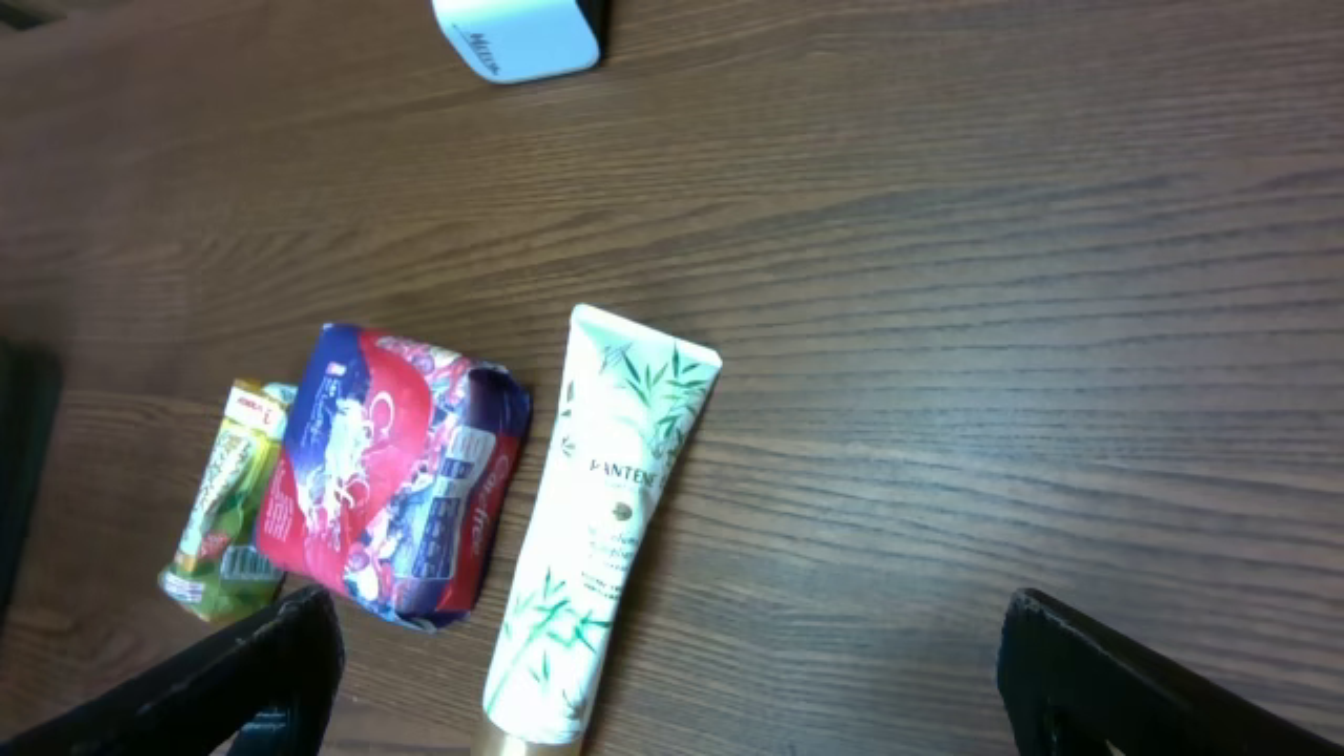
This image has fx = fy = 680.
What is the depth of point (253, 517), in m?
0.384
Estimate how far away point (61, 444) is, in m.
0.533
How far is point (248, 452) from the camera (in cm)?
38.1
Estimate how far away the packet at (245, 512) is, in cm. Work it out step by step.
Real size ≈ 13.7 cm
Edge pixels: (205, 619), (293, 388)
Size in pixels = √((293 − 205)² + (619 − 388)²) = 247 px
Depth = focal length × real size ÷ size in pixels = 680 × 13.7 ÷ 247 = 37.7 cm
